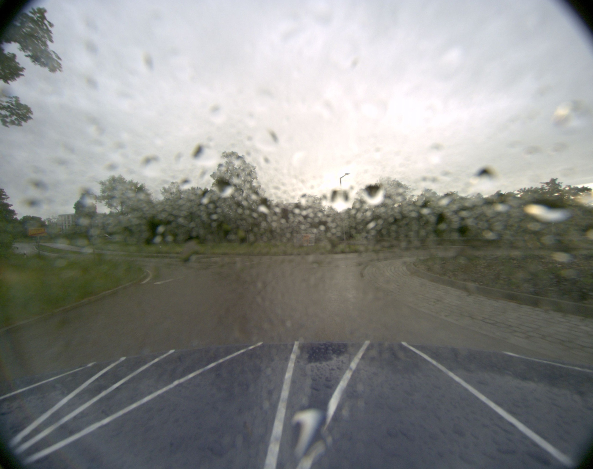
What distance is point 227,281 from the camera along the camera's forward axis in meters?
8.61

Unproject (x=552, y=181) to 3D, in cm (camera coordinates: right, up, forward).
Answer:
(3387, 741, 2771)

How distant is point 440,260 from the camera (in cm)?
1134

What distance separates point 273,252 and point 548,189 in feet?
126

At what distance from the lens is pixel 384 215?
46888mm

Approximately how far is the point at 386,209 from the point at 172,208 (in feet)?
166

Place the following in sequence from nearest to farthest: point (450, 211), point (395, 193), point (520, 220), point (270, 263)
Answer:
point (270, 263) < point (520, 220) < point (450, 211) < point (395, 193)

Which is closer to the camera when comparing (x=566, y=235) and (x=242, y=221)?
(x=566, y=235)

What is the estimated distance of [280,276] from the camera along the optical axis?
371 inches

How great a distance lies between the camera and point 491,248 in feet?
71.4

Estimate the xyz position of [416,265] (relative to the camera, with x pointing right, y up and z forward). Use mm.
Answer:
(5720, -1360, 10000)

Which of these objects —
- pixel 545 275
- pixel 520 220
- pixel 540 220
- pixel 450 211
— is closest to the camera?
pixel 545 275

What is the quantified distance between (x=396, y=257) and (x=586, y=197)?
30609 millimetres

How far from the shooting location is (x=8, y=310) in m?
4.19

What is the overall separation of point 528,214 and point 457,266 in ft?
93.3

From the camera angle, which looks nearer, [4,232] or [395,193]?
[4,232]

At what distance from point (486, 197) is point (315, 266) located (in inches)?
1474

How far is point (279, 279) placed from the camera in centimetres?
862

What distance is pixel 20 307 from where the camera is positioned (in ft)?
13.6

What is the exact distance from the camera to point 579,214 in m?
25.8

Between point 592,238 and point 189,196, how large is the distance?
6617cm

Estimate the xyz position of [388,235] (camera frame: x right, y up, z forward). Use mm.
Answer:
(21115, 221, 48274)

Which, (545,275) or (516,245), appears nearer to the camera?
(545,275)
